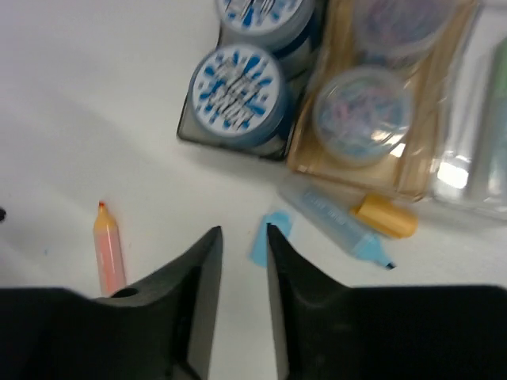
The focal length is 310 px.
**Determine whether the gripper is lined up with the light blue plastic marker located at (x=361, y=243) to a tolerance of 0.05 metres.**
No

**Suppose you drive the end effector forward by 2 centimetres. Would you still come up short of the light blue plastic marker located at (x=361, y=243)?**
Yes

